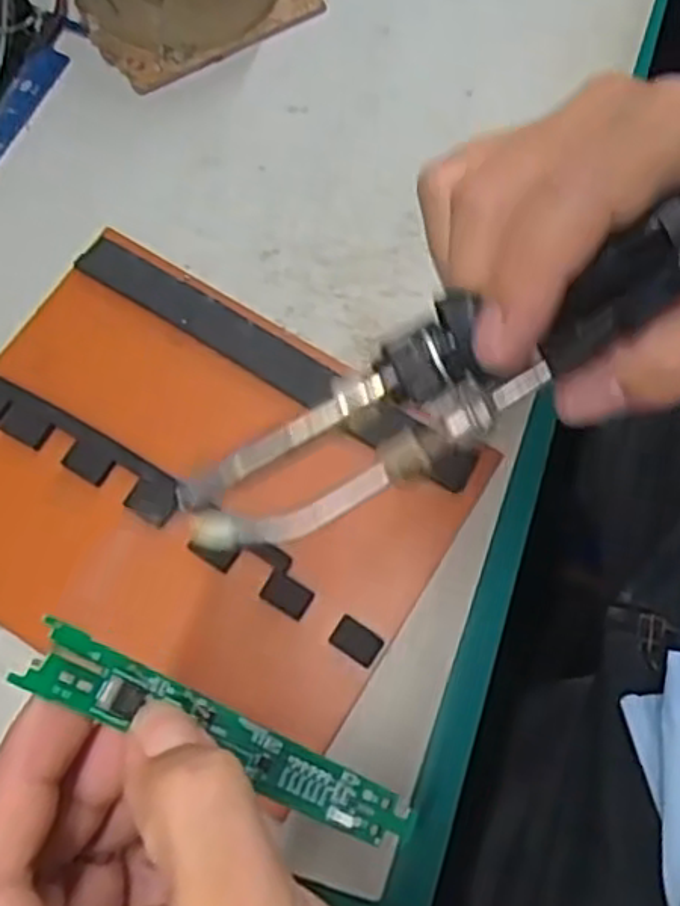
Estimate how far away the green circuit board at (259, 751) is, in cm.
21.8
